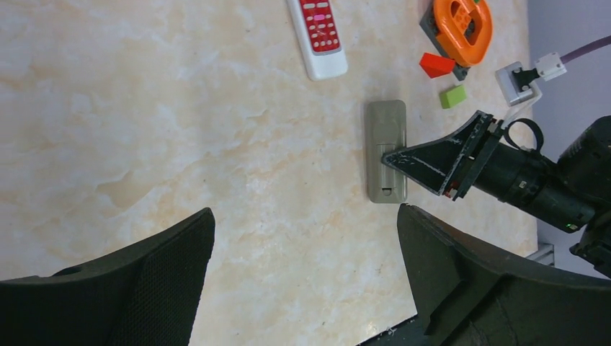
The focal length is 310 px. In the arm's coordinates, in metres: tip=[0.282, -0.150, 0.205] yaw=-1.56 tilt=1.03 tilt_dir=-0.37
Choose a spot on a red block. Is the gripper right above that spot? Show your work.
Red block: pixel (436, 65)
Spot straight below the gripper: (211, 199)
Gap right in the picture ~ 0.327 m
Gap up in the picture ~ 0.198 m
Picture right, in the arm's axes = (cos(yaw), sin(yaw)) = (cos(-1.56), sin(-1.56)) = (0.011, -1.000)
Picture up, in the arm's axes = (-sin(yaw), cos(yaw)) = (1.000, 0.011)
Move = gap right * picture right + gap up * picture up = 0.327 * (0.011, -1.000) + 0.198 * (1.000, 0.011) = (0.202, -0.325) m
Target = tip + move = (0.282, -0.150) + (0.202, -0.325) = (0.484, -0.475) m
Distance to move = sqrt(0.202**2 + (-0.325)**2) = 0.383 m
Lined up (within 0.02 m)? 0.383 >= 0.02, so no
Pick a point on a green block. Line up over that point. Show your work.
Green block: pixel (453, 96)
Spot straight below the gripper: (211, 199)
Gap right in the picture ~ 0.379 m
Gap up in the picture ~ 0.160 m
Picture right, in the arm's axes = (cos(yaw), sin(yaw)) = (cos(-1.56), sin(-1.56)) = (0.011, -1.000)
Picture up, in the arm's axes = (-sin(yaw), cos(yaw)) = (1.000, 0.011)
Move = gap right * picture right + gap up * picture up = 0.379 * (0.011, -1.000) + 0.160 * (1.000, 0.011) = (0.164, -0.377) m
Target = tip + move = (0.282, -0.150) + (0.164, -0.377) = (0.446, -0.527) m
Distance to move = sqrt(0.164**2 + (-0.377)**2) = 0.411 m
Lined up before moving (within 0.02 m)? 0.411 >= 0.02, so no
